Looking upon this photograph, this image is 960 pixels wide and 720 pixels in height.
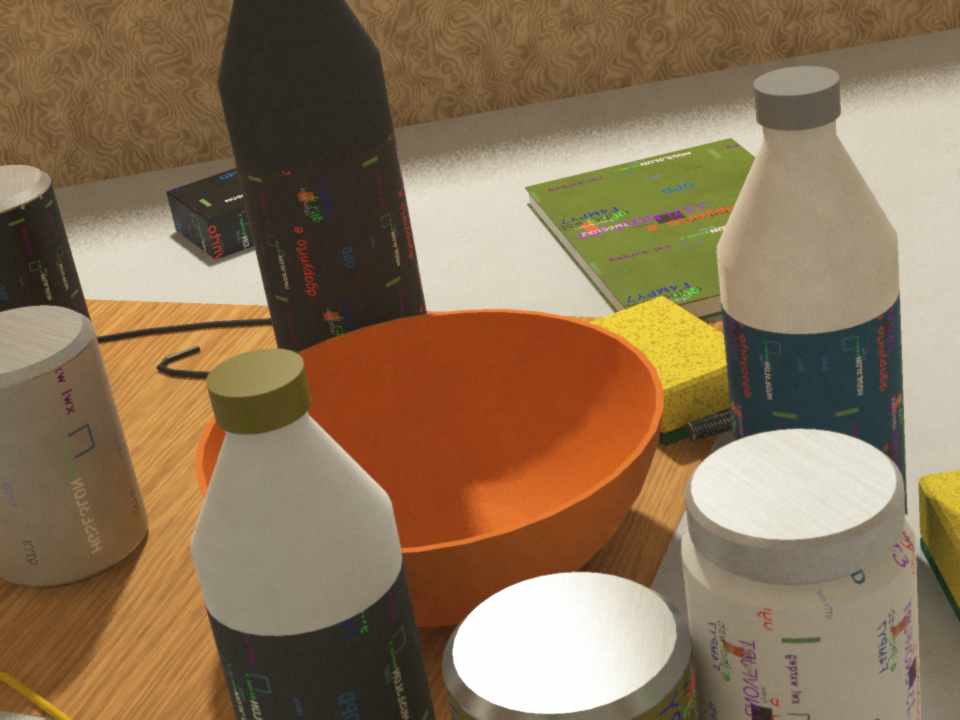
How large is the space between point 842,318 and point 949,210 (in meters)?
0.402

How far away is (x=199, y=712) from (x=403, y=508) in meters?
0.145

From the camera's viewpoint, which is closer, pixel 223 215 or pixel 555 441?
pixel 555 441

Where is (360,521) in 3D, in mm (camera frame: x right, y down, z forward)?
(-37, 50, 517)

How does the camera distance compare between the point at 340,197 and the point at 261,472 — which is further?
the point at 340,197

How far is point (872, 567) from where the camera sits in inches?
18.14

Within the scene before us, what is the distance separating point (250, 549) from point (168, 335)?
19.21 inches

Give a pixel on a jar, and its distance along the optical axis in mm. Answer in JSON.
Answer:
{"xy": [801, 581], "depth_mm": 454}

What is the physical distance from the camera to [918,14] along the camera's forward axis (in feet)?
4.068

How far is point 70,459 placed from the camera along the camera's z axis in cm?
73.2

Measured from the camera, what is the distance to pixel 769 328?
611 mm

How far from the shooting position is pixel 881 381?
2.042 feet

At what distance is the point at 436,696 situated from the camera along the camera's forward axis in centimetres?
65.2

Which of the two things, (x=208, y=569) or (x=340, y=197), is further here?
(x=340, y=197)

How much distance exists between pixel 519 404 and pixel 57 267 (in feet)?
0.905

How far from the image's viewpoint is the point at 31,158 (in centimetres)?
121.6

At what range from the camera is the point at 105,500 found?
29.53 inches

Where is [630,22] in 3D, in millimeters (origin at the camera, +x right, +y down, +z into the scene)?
(109, -245, 1219)
